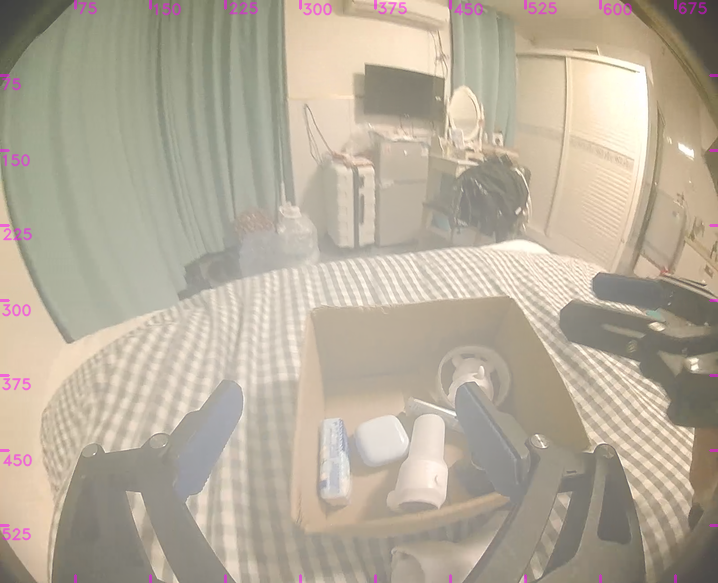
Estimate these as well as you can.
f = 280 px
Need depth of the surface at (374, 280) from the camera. approx. 47 cm
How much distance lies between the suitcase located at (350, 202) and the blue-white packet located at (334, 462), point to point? approx. 173 cm
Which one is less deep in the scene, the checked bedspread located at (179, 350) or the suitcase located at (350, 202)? the checked bedspread
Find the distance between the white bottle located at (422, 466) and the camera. approx. 19 cm
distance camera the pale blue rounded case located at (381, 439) approx. 24 cm
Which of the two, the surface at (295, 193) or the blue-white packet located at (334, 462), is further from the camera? the surface at (295, 193)
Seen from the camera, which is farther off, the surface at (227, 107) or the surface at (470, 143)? the surface at (470, 143)
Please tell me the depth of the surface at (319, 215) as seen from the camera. approx. 212 cm
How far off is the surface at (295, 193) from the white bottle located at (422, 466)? approx. 211 cm
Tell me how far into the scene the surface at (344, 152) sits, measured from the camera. approx. 184 cm
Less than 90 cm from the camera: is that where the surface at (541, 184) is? nope
